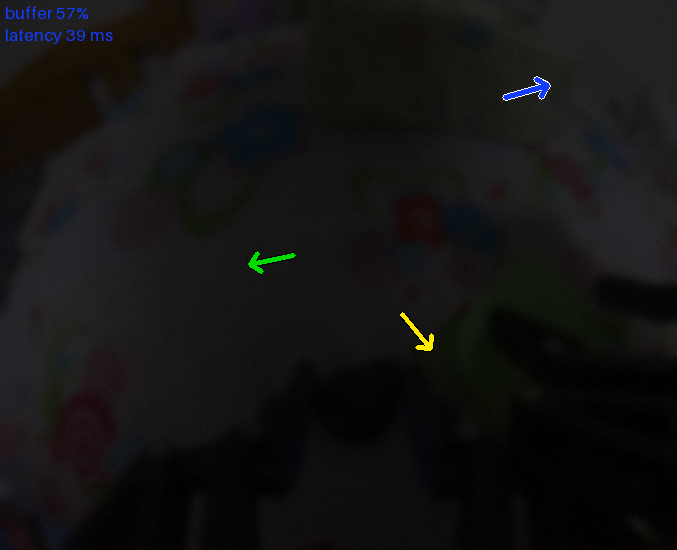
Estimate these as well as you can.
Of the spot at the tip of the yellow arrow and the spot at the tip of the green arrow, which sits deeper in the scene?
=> The spot at the tip of the green arrow
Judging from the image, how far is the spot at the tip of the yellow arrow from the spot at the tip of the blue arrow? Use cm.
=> 20.9 cm
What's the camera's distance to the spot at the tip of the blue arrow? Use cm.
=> 16.2 cm
